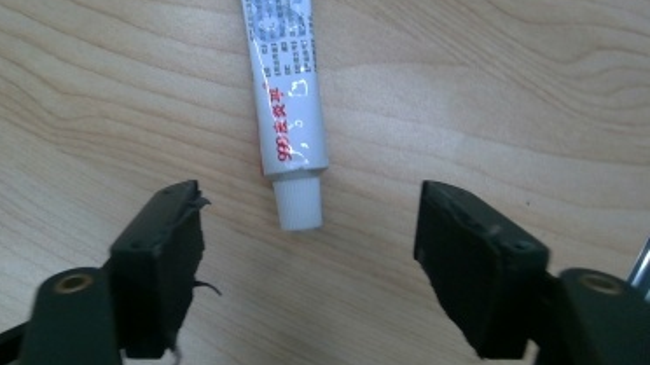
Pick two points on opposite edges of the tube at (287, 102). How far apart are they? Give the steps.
Real span: about 1.9 cm
Edge pixels: (257, 105), (319, 99)
Apparent span = sqrt((319 - 257)^2 + (105 - 99)^2) = 62 px
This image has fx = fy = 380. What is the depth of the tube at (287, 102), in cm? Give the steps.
Distance from the camera = focal length * real span / apparent span = 380 * 1.9 / 62 = 11.6 cm
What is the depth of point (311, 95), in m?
0.112
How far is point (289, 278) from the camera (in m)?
0.134
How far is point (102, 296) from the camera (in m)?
0.061
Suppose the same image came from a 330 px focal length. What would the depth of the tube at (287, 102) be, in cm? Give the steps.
Distance from the camera = focal length * real span / apparent span = 330 * 1.9 / 62 = 10.1 cm
